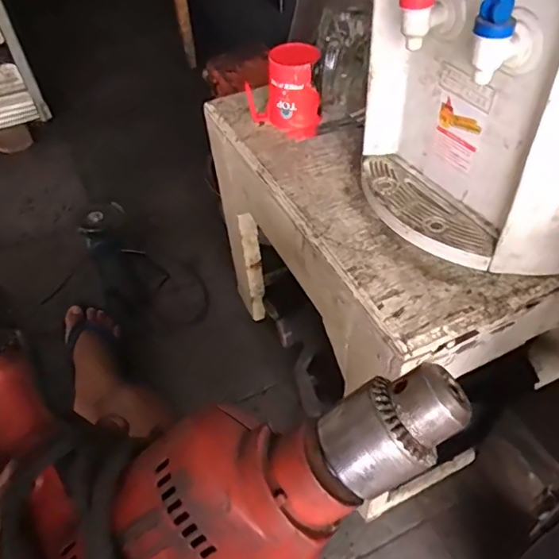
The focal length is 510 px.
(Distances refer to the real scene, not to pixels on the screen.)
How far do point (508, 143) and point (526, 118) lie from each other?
0.093 ft

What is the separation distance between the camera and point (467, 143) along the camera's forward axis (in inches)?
18.83

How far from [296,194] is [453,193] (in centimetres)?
16.6

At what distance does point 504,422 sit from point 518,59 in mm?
459

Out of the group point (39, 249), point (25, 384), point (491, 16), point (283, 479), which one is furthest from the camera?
point (39, 249)

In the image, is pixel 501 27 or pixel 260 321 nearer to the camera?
pixel 501 27

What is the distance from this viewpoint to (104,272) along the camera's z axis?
3.303 ft

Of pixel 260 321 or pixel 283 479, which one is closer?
pixel 283 479

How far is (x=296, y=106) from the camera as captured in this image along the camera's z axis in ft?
2.082

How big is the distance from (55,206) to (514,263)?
1050 millimetres

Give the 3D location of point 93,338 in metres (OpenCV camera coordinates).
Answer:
(-0.336, 0.107, 0.917)

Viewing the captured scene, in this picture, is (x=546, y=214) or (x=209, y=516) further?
(x=546, y=214)

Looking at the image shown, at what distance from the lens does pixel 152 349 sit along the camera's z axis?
98.1cm

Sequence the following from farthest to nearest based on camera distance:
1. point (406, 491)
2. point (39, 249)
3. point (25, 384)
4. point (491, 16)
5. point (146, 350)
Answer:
point (39, 249) → point (146, 350) → point (406, 491) → point (491, 16) → point (25, 384)

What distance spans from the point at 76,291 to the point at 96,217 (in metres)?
0.165

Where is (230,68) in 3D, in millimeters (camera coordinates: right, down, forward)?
(-91, -393, 948)

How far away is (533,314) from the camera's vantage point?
483 mm

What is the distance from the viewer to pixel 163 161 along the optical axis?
1.509 metres

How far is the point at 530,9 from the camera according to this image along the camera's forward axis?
14.49 inches

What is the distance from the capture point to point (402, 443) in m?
0.196

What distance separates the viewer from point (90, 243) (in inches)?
40.77

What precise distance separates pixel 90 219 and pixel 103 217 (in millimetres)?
27

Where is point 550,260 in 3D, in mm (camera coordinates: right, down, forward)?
(247, -17, 463)
